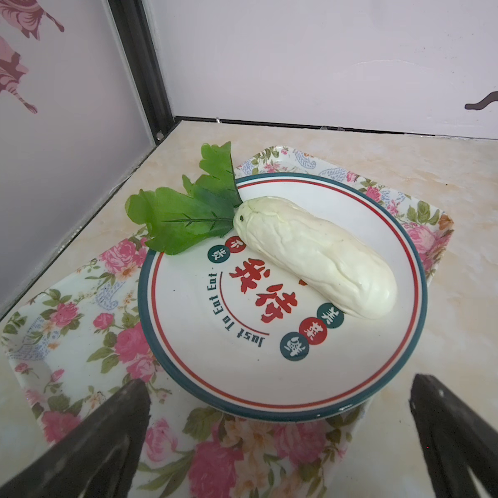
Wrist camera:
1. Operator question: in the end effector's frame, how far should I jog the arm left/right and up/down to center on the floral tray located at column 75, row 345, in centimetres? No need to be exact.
left 13 cm; down 5 cm
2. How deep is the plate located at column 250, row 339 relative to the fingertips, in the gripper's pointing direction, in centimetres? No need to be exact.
7 cm
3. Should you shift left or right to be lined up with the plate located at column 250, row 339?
left
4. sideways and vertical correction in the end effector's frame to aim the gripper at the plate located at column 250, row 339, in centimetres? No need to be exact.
left 2 cm; down 5 cm
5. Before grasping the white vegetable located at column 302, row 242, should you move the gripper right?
yes
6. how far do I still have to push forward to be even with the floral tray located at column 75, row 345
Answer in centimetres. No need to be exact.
7 cm
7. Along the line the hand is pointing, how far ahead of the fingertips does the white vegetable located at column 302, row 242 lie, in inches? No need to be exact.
4 in
